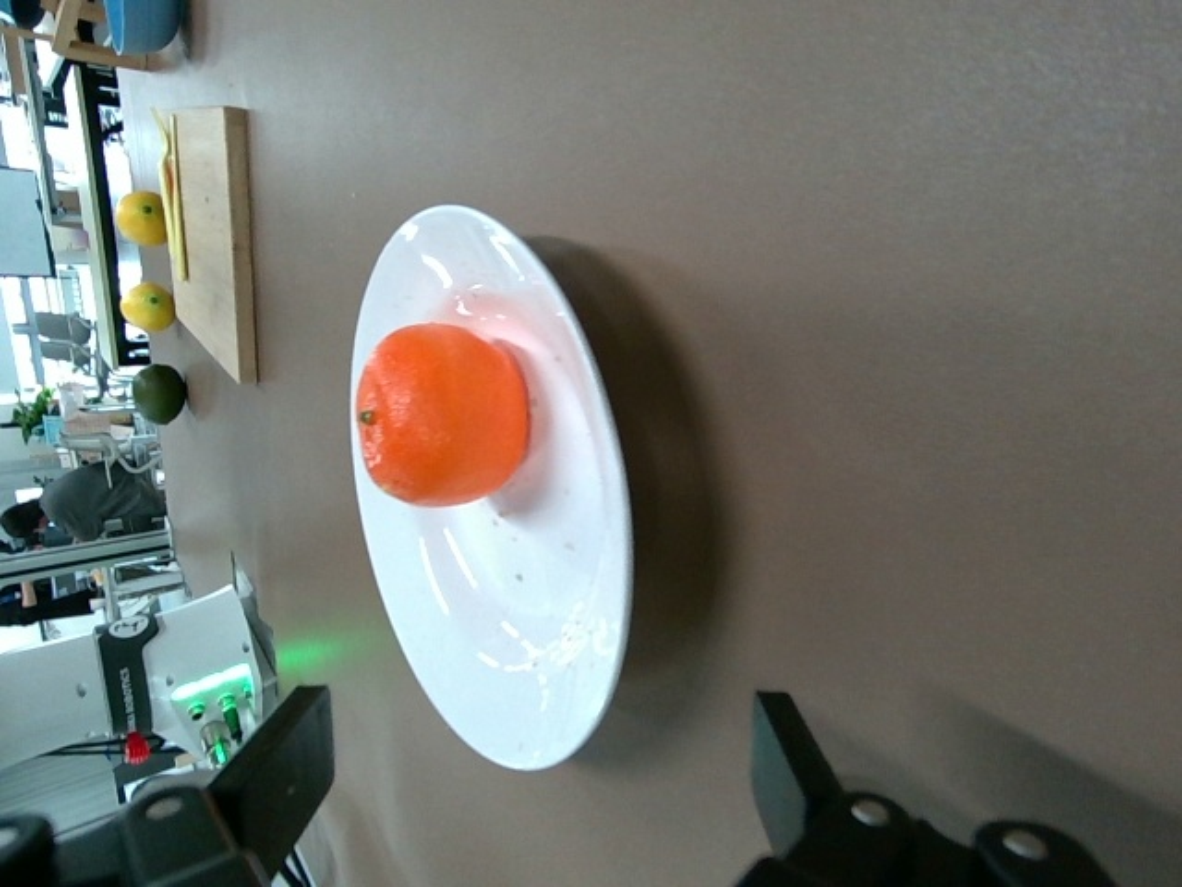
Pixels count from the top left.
Is the orange near [440, 414] wider than what fits between fingers that open to 2 in? (yes/no)
Yes.
Starting from the white plate near [506, 586], which way in the image do you go to reach the orange near [440, 414]: up or down?
Up.
